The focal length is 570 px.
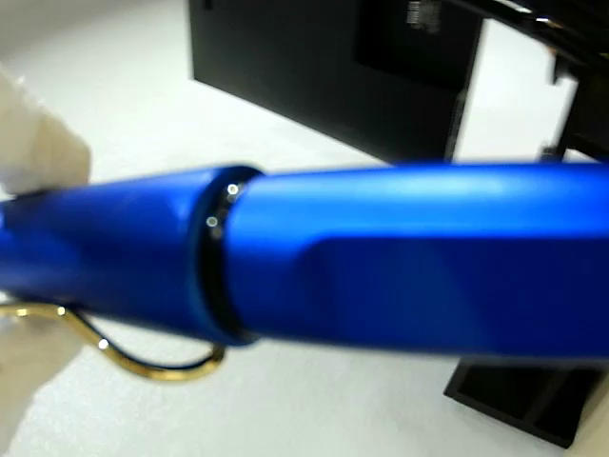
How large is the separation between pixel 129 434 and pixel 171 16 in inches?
43.73

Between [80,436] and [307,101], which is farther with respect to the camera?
[307,101]

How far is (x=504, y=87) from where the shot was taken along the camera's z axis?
928 mm

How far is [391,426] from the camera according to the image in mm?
438

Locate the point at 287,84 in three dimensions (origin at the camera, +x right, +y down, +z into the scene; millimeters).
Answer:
(-47, -173, 600)

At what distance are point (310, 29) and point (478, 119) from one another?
391mm

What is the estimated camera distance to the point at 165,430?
41.5cm

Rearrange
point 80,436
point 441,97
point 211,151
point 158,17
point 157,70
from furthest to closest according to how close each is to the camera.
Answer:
1. point 158,17
2. point 157,70
3. point 211,151
4. point 441,97
5. point 80,436

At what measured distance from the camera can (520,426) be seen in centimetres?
43.3

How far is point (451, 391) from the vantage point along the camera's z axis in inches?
18.04

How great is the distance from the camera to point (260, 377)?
46.8cm

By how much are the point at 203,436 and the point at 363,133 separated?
338 millimetres

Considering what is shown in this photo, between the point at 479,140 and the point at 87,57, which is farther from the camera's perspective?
the point at 87,57

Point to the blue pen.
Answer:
[381, 262]

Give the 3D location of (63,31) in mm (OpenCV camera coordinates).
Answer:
(-678, -533, 1183)

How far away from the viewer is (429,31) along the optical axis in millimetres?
465

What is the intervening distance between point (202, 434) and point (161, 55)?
83.7 centimetres

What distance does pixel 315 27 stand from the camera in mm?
528
